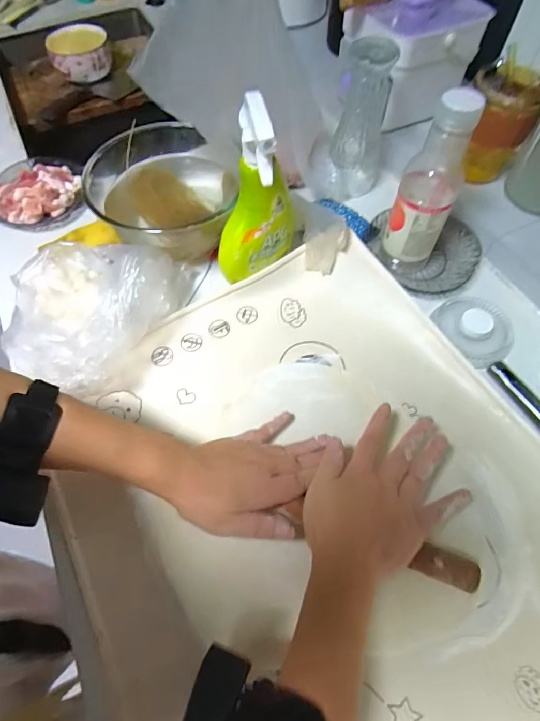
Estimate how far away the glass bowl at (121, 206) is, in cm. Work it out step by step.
Edge pixels: (81, 189), (237, 189)
Physical size: about 20.6 cm
Size in pixels = 237 - 81 = 156 px
Focal length: about 400 px
Depth = focal length * physical size / size in pixels = 400 * 20.6 / 156 = 52.8 cm
